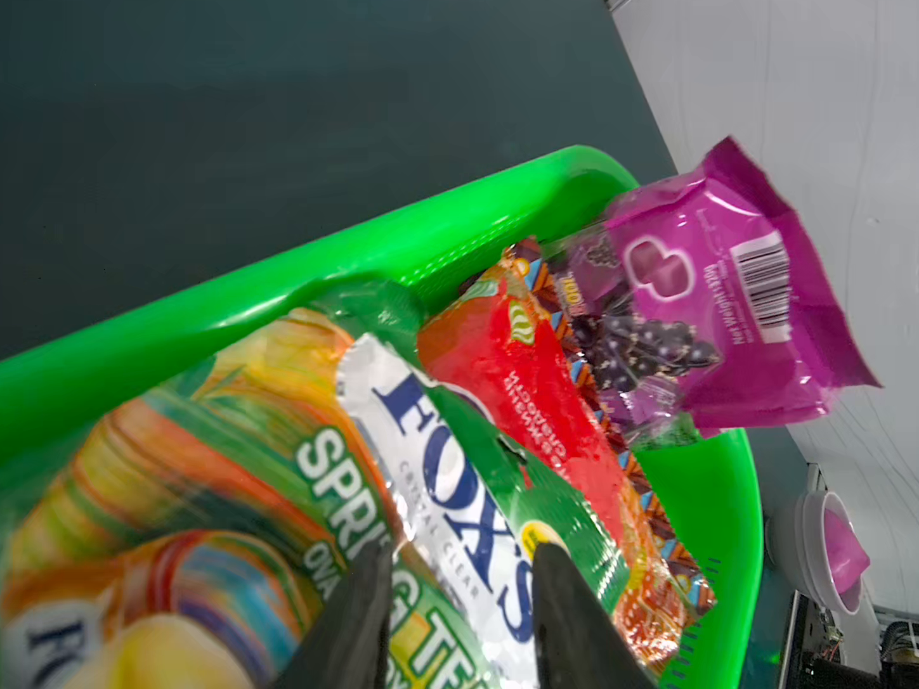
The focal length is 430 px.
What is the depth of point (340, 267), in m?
0.133
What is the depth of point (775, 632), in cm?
47.0
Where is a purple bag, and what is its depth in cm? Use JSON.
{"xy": [695, 294], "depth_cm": 20.0}
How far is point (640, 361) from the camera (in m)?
0.221
